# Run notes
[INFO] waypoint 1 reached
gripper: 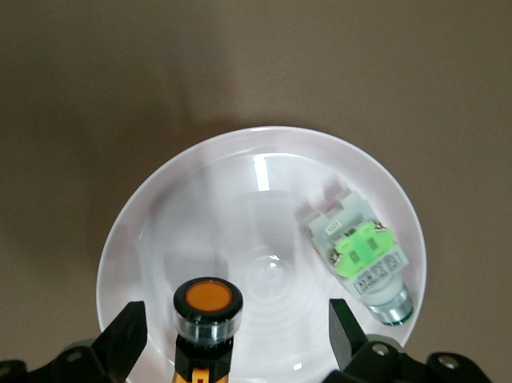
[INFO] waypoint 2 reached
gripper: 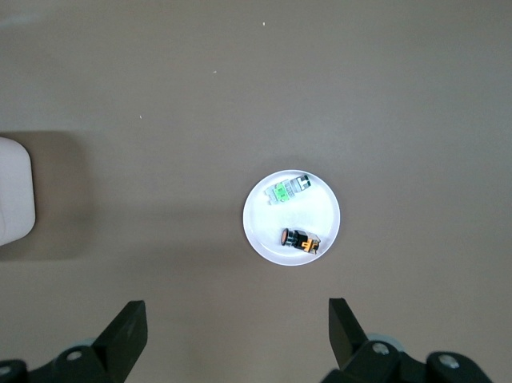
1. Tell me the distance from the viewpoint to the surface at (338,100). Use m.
0.587 m
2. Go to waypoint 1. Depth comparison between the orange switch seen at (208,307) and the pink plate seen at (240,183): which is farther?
the pink plate
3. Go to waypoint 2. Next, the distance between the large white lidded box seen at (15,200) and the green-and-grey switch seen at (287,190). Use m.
0.487 m
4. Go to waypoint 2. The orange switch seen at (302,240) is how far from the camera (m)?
0.573 m
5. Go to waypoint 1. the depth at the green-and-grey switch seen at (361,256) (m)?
0.162 m
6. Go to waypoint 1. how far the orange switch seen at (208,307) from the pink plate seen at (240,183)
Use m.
0.066 m
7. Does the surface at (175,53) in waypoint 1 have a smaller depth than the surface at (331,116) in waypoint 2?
yep
